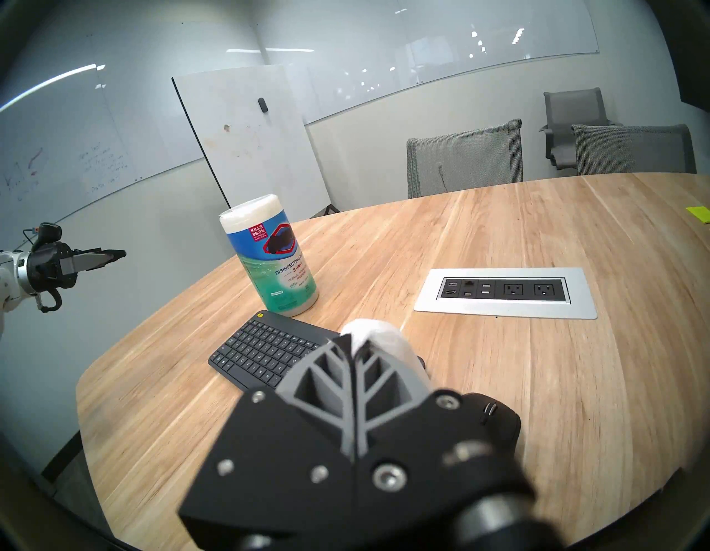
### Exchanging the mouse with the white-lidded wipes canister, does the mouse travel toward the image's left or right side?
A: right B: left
B

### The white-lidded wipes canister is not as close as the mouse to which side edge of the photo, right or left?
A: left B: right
B

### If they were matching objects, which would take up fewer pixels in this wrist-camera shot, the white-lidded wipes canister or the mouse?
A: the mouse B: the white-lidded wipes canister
B

